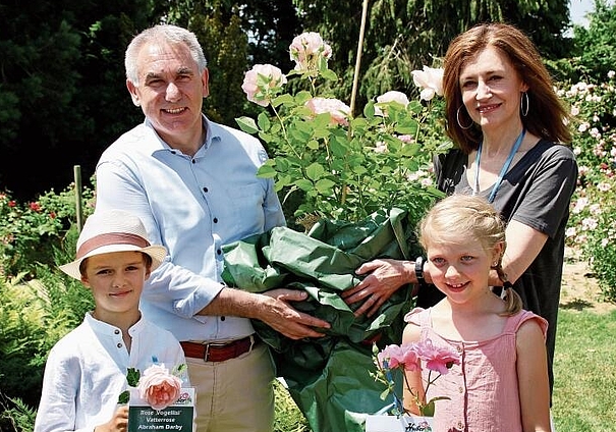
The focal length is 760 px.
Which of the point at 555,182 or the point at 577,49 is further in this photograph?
the point at 577,49

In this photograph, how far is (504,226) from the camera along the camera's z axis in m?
1.98

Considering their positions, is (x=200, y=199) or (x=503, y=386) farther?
(x=200, y=199)

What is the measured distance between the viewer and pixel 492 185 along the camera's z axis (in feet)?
6.89

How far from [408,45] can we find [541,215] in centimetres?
1372

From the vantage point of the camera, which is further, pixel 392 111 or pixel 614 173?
pixel 614 173

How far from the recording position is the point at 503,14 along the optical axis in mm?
15287

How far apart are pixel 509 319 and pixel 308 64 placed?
946mm

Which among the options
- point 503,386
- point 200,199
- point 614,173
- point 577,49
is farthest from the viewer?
point 577,49

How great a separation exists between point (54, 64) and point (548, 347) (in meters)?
10.6

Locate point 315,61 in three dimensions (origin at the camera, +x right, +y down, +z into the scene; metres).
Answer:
(0.02, -0.46, 2.24)

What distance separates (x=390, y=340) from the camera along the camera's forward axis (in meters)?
2.12

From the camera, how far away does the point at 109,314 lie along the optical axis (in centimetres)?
195

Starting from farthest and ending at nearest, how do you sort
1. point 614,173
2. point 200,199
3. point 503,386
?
point 614,173
point 200,199
point 503,386

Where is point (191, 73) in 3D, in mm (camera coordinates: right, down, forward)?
(-337, -412, 2197)

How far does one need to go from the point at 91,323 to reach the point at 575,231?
6.89 m

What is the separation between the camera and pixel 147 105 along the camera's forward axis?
219 centimetres

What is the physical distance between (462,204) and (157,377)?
0.84 meters

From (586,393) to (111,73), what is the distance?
1043cm

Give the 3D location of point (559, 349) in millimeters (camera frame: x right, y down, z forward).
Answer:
(1988, 1058, 5971)

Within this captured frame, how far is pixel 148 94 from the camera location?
2176 mm

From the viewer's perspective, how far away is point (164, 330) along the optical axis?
79.7 inches

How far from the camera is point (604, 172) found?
27.4 feet
